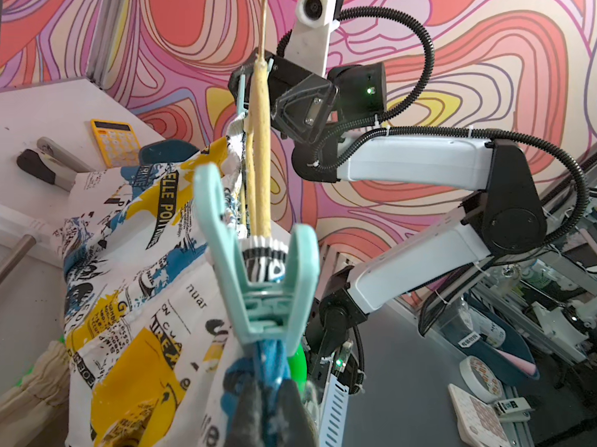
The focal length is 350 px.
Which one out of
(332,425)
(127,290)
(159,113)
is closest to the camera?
(127,290)

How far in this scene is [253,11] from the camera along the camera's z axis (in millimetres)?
711

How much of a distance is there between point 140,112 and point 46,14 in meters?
0.283

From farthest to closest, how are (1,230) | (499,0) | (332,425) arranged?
(499,0) → (332,425) → (1,230)

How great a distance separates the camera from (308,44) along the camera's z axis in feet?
1.203

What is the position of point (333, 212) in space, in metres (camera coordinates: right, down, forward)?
(0.081, -0.028, 0.861)

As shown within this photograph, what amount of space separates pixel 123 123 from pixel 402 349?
0.776 meters

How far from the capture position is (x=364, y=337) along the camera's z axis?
29.18 inches

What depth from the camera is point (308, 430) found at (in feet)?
0.255

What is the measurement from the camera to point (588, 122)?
2.212ft

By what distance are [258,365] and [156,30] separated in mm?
896

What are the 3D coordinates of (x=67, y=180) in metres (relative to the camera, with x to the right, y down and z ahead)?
(-0.393, -0.068, 0.549)

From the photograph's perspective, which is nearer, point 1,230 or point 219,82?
point 1,230

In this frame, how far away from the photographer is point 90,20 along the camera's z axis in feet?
2.472

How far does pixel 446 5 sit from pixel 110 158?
2.247ft

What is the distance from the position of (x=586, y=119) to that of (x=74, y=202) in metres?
0.842

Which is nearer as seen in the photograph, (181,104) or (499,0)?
(499,0)

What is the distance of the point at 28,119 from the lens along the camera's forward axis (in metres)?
0.612

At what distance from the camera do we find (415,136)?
1.505 ft

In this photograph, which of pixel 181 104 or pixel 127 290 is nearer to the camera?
pixel 127 290

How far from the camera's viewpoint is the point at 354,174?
0.481 metres

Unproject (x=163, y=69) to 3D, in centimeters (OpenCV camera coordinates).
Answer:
(-33.7, -36.1, 81.8)

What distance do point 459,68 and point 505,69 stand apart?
0.248 ft
